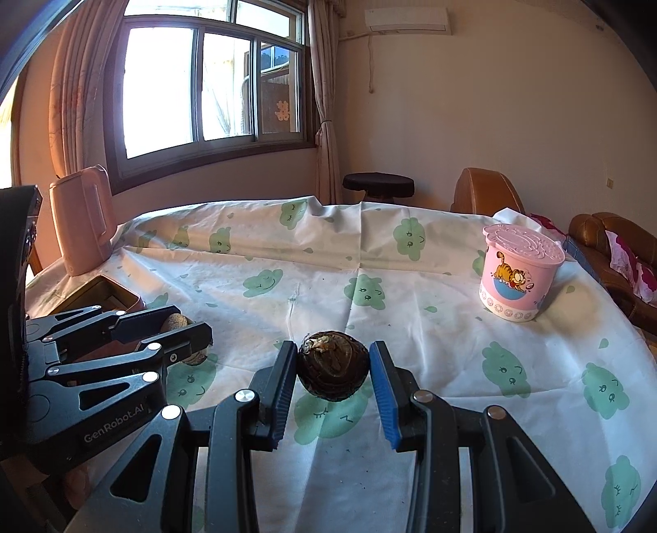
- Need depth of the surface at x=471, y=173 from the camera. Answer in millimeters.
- Approx. 1081 millimeters
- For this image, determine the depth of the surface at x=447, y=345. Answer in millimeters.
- Approx. 203 millimeters
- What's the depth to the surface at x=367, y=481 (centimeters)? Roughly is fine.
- Approx. 11 centimeters
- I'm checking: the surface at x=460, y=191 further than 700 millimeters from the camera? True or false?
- True
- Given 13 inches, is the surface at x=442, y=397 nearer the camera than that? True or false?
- True
